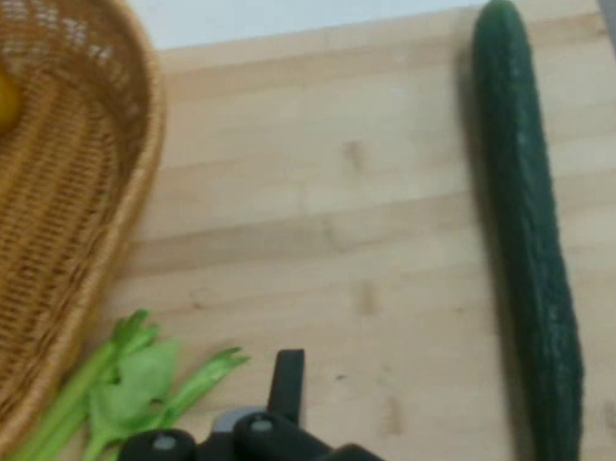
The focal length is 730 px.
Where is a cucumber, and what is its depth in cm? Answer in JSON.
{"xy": [505, 84], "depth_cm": 45.9}
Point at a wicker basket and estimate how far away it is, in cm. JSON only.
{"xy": [48, 197], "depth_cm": 46.8}
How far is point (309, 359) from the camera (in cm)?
43.8
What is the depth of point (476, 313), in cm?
44.8
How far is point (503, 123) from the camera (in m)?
0.453
